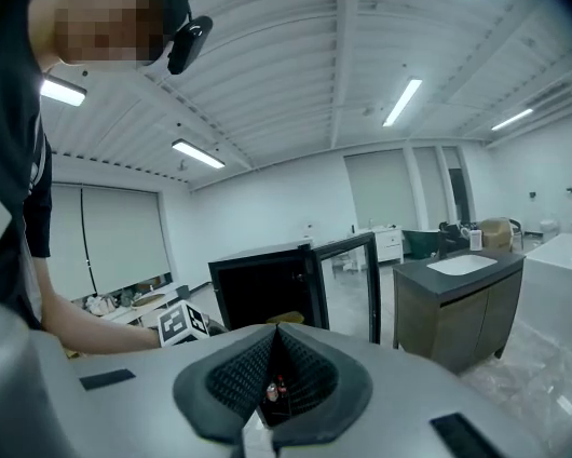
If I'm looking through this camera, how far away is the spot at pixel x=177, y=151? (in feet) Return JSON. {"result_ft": 8.6}
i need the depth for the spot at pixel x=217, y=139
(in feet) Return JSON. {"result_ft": 8.0}
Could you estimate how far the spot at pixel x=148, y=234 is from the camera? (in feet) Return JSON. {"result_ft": 9.8}
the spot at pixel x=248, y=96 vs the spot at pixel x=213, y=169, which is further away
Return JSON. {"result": "spot at pixel x=213, y=169"}
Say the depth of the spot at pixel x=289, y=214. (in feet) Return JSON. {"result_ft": 12.3}
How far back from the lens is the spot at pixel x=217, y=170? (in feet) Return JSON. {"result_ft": 12.9}
